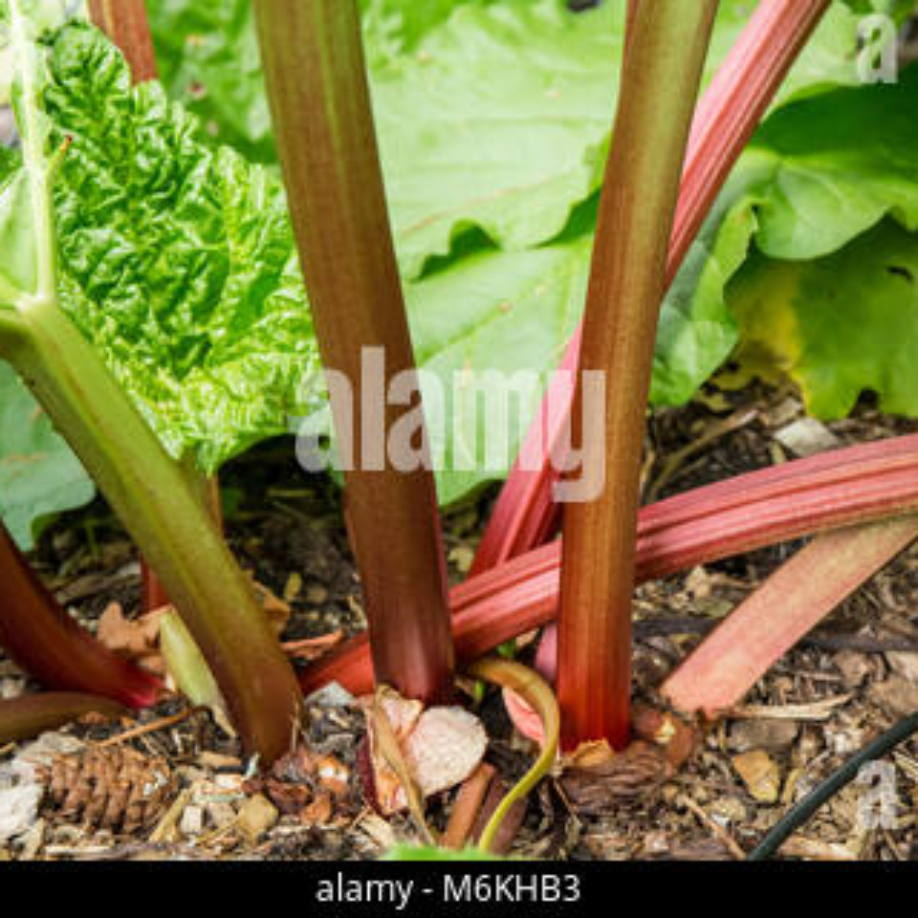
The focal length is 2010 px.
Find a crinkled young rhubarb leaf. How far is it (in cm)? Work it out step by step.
Pixel: (173, 259)
Edges: (70, 24), (259, 437)
Apparent size = √((259 - 70)² + (437 - 24)²) = 454 px
Real size ≈ 16.0 cm
Distance from the camera = focal length × real size / apparent size = 2010 × 16.0 / 454 = 70.8 cm
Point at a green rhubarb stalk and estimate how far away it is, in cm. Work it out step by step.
Pixel: (164, 526)
Edges: (32, 302), (291, 744)
Apparent size = √((291 - 32)² + (744 - 302)²) = 512 px
Real size ≈ 17.0 cm
Distance from the camera = focal length × real size / apparent size = 2010 × 17.0 / 512 = 66.7 cm
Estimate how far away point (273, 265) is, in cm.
72.0
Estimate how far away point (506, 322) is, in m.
0.85
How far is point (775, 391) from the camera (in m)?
0.94
